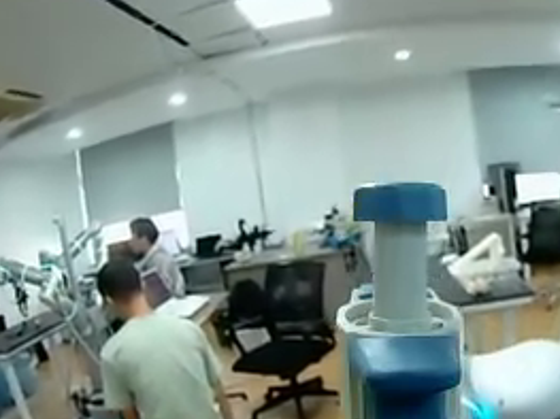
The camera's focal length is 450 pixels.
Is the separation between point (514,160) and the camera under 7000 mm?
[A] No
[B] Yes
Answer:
B
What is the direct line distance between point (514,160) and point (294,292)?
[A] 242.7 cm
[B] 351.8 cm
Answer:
B
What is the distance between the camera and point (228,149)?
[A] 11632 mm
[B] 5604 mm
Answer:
B
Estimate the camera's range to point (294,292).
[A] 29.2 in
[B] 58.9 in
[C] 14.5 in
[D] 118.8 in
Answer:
D
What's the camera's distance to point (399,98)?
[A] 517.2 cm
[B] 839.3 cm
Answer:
A
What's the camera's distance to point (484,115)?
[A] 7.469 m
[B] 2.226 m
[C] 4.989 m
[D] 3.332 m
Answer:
C
